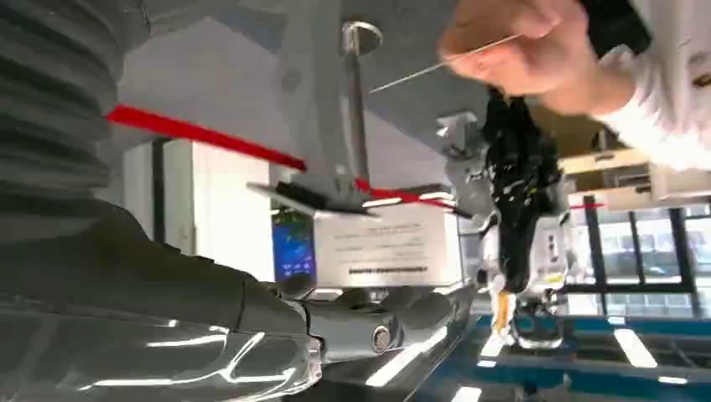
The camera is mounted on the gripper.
The surface at x=442, y=284 is at a depth of 7.30 meters.
The surface at x=307, y=95 is at a depth of 1.32 meters.
The surface at x=304, y=150 is at a depth of 1.31 meters.
The surface at x=376, y=255 is at a depth of 7.99 meters.
The surface at x=420, y=239 is at a depth of 7.59 meters.
The surface at x=516, y=279 is at a depth of 1.74 meters.
Along the camera's viewing axis, the surface at x=303, y=90 is 1.33 meters out.
